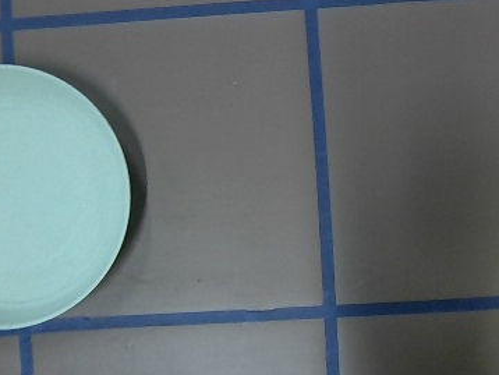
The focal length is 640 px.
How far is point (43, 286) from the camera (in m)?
0.50
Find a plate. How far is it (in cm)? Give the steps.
Position in the image: (0, 179)
Opposite edges: (0, 66), (0, 328)
Size in the image = 328 − 66 = 262 px
True size ≈ 19.8 cm
Distance from the camera = focal length × true size / size in the image = 640 × 19.8 / 262 = 48.4 cm
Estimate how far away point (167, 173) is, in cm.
50.5
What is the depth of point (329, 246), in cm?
49.9
